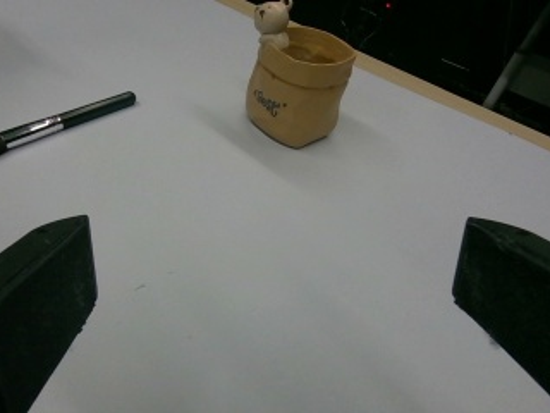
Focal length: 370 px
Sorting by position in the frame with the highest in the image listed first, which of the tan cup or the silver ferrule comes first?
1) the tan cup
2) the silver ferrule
1
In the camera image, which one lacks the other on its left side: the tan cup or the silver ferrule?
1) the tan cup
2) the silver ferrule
2
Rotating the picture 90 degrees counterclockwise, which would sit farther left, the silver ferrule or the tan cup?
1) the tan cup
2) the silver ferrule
1
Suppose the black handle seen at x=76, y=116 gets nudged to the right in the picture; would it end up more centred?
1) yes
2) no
1
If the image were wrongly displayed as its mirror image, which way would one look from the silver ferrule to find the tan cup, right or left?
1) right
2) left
2
